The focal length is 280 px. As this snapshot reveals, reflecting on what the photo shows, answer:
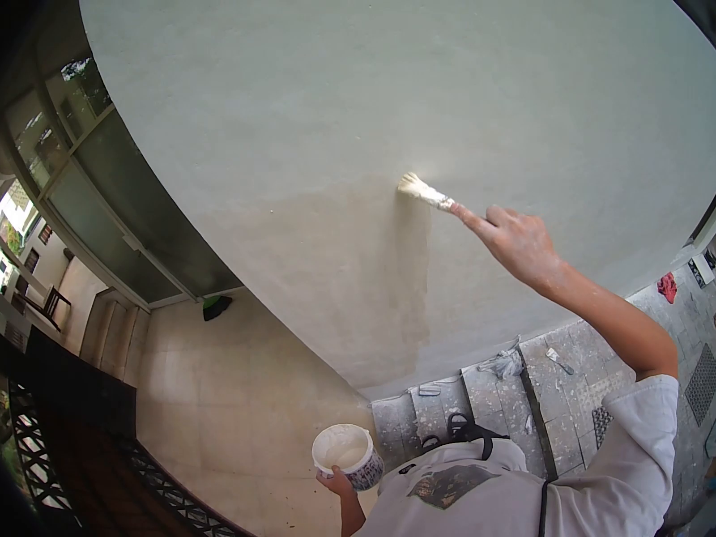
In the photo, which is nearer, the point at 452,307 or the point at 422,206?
the point at 422,206

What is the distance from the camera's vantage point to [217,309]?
109.08 inches

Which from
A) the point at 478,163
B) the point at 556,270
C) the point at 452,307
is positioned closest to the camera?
the point at 556,270

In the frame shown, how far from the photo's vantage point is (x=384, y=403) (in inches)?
66.74

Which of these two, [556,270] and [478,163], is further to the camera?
[478,163]

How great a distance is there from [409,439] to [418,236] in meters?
1.550

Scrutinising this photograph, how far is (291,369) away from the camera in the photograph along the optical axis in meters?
2.230

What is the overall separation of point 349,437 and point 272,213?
2.607 ft

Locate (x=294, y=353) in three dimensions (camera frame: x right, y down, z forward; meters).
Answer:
(-0.562, 0.740, 2.286)

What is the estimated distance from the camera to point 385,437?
1543 mm

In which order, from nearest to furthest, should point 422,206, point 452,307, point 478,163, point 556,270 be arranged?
point 556,270 < point 478,163 < point 422,206 < point 452,307

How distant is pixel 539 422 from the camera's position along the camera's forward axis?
1.020m

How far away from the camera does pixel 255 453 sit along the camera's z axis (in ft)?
6.416

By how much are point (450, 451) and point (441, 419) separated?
102.8cm

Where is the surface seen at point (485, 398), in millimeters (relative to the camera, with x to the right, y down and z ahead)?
(667, 698, 1241)

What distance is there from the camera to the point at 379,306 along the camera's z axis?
26.42 inches

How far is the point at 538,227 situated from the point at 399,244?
10.65 inches

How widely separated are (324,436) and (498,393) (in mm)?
988

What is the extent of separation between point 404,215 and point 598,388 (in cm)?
149.5

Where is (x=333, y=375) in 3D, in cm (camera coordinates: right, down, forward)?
(-20.9, 87.0, 211.6)

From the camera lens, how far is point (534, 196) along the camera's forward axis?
426mm

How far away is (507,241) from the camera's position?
0.268 meters

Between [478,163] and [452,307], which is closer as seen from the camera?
[478,163]
